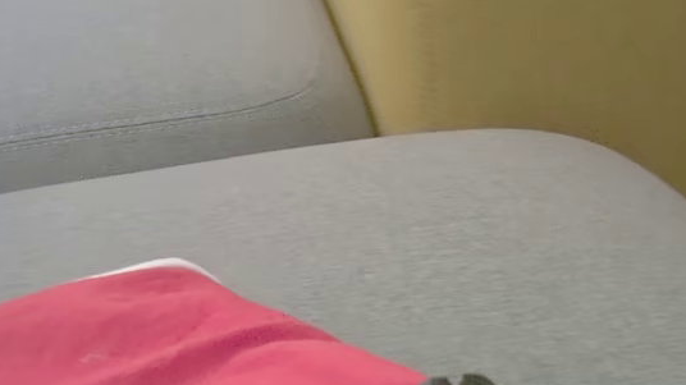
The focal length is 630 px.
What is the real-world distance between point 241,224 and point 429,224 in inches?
3.28

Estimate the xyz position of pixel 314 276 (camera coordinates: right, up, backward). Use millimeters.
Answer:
(-12, -33, -256)

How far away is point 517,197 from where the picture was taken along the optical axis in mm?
308

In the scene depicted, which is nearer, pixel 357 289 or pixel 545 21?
pixel 357 289

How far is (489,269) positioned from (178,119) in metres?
0.312

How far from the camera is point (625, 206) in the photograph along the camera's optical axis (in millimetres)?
304

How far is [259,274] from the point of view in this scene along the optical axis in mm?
260

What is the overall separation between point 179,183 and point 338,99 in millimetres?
225

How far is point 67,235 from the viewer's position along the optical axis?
0.297 metres

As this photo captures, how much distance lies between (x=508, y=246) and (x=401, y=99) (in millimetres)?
262

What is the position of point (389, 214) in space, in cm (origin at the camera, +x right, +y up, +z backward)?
(2.1, -1.0, -29.7)

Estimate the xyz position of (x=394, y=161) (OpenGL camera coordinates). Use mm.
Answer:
(27, 16, -343)

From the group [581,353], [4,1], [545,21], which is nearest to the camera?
[581,353]

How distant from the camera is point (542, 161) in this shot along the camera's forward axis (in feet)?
1.128

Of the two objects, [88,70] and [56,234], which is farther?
[88,70]

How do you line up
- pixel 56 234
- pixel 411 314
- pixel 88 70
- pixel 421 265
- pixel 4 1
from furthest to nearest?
pixel 4 1 > pixel 88 70 > pixel 56 234 > pixel 421 265 > pixel 411 314

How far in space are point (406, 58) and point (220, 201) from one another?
0.231 metres

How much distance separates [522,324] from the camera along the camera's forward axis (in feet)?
0.739

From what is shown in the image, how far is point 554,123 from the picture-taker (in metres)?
0.470

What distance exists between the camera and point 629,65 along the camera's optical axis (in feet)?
1.484

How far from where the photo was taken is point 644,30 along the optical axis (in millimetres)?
441

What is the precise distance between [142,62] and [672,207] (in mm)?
398
